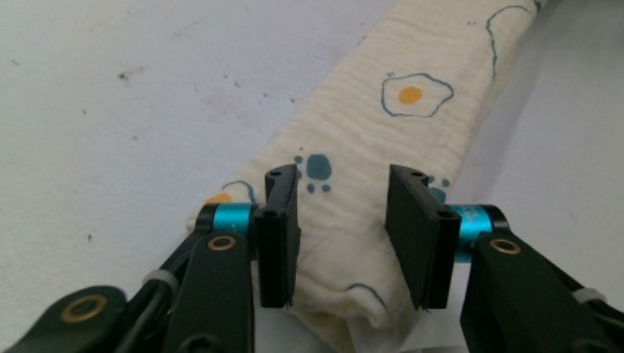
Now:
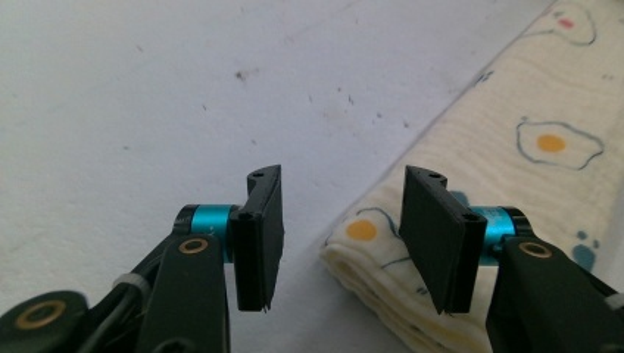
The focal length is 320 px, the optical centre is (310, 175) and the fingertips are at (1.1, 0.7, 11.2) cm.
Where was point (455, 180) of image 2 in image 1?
[318, 142]
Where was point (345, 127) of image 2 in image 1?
[229, 110]
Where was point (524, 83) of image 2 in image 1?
[392, 40]
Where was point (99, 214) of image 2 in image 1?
out of view
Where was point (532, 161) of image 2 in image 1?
[391, 114]
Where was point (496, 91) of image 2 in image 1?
[365, 53]
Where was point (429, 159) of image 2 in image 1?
[293, 126]
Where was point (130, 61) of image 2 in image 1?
[5, 75]
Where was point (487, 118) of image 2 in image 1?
[354, 79]
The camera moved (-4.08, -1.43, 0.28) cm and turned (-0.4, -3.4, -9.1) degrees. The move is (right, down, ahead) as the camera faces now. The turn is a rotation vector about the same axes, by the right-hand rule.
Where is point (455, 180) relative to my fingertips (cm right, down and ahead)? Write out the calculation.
In image 1: (318, 142)
Lens distortion: small
Corrected for the turn = (318, 142) rotated by (0.4, 3.4, 9.1) degrees = (342, 143)
Parallax in x = 342 - 455 = -113 px
Pixels from centre = 342 - 310 = 32 px
Depth = (focal length * move right - pixels from centre * move ahead) / parallax = (320 * (-4.08) - 32 * 0.28) / (-113) = (-1305.6 - 8.96) / (-113) = -1314.56 / (-113) = 11.6 cm
Right of the camera = (x - centre x) * depth / focal length = (455 - 310) * 11.6 / 320 = 5.3 cm
Down from the camera = (y - centre y) * depth / focal length = (180 - 175) * 11.6 / 320 = 0.2 cm
From the fingertips = (right, down, depth) - fingertips = (5.3, 0.2, 11.6) - (1.1, 0.7, 11.2) = (4.2, -0.5, 0.4) cm
Between the fingers? maybe
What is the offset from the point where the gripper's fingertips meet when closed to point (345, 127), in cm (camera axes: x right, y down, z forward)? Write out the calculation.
In image 1: (229, 110)
Lens distortion: small
Corrected for the turn = (229, 110) rotated by (0.4, 3.4, 9.1) degrees = (260, 98)
Parallax in x = 260 - 345 = -85 px
Pixels from centre = 260 - 310 = -50 px
Depth = (focal length * move right - pixels from centre * move ahead) / parallax = (320 * (-4.08) - (-50) * 0.28) / (-85) = (-1305.6 - (-14)) / (-85) = -1291.6 / (-85) = 15.2 cm
Right of the camera = (x - centre x) * depth / focal length = (345 - 310) * 15.2 / 320 = 1.7 cm
Down from the camera = (y - centre y) * depth / focal length = (127 - 175) * 15.2 / 320 = -2.3 cm
From the fingertips = (right, down, depth) - fingertips = (1.7, -2.3, 15.2) - (1.1, 0.7, 11.2) = (0.6, -3.0, 4.0) cm
Between the fingers? no
